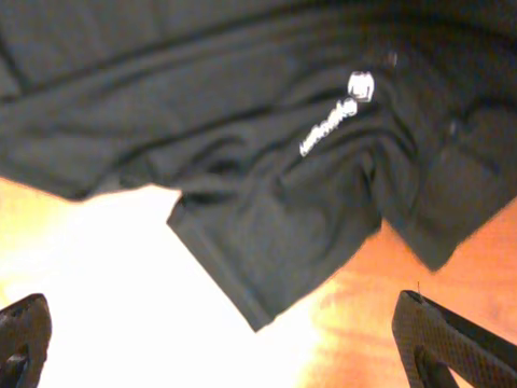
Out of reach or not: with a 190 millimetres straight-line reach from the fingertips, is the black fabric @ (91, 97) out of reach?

yep

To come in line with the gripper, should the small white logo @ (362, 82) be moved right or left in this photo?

left

